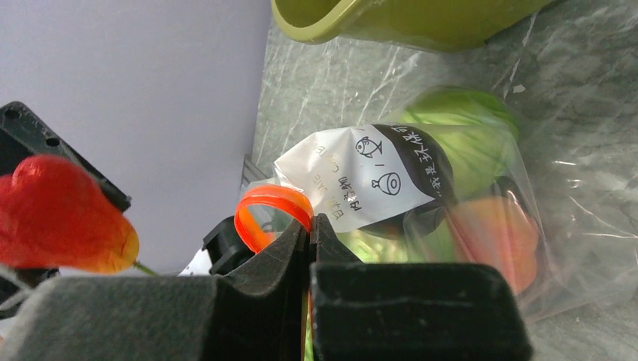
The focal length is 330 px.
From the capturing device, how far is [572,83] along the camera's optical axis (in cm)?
23.2

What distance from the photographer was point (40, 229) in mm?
160

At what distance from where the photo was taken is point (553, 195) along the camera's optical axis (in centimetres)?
24.5

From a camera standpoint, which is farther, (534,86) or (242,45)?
(242,45)

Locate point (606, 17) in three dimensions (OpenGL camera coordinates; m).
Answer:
(0.188, 0.108, -0.216)

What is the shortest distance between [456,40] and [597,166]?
0.135 m

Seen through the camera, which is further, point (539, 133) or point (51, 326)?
point (539, 133)

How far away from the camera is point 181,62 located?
1.969 feet

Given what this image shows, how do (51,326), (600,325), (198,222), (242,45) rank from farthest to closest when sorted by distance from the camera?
(198,222) → (242,45) → (600,325) → (51,326)

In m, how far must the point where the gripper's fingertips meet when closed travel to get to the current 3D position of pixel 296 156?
0.034

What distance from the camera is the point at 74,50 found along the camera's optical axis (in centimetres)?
51.2

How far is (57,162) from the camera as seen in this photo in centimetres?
16.9

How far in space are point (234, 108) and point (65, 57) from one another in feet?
0.934

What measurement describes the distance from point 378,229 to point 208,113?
587mm

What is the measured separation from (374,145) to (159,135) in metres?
0.585

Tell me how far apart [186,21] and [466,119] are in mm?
549

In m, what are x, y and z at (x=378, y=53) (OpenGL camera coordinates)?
(0.064, 0.152, -0.394)

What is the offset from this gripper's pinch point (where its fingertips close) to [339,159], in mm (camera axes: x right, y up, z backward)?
(13, 28, -6)

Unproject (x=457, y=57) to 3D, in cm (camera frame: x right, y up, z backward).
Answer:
(12.6, 11.5, -30.7)

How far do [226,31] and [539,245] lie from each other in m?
0.611

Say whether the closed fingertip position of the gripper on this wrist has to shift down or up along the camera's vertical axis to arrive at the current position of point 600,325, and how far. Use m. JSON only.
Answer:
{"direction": "down", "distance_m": 0.082}

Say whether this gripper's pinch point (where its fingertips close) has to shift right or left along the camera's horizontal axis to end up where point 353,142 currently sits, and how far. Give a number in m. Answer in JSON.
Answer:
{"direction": "right", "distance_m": 0.020}

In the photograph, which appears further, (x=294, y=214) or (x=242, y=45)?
(x=242, y=45)

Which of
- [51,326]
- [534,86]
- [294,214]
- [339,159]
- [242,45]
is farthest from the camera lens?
[242,45]

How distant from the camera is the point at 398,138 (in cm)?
16.6

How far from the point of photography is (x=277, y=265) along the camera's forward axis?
0.087 metres

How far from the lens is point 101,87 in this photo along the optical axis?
1.803 ft
